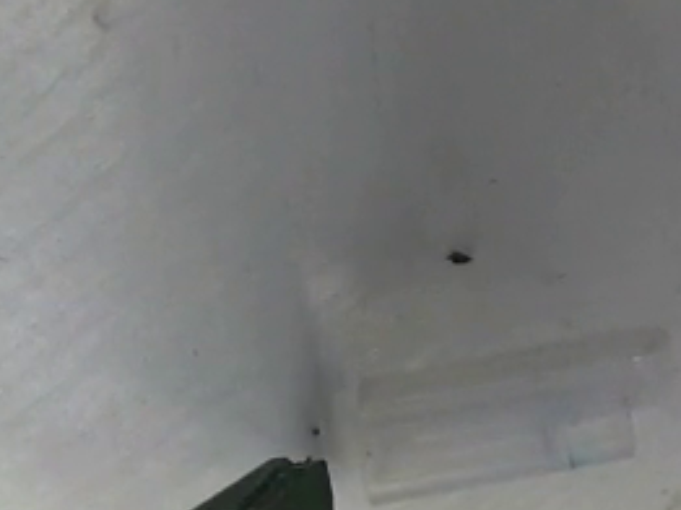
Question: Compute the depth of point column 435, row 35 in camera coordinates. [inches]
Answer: Looks like 4.8 in.

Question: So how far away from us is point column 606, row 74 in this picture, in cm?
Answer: That's 12.3 cm.

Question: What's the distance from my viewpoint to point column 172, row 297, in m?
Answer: 0.143 m.

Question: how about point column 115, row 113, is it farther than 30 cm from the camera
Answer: no

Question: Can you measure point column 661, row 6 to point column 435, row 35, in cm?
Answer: approx 2.7 cm

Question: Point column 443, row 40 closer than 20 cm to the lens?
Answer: yes

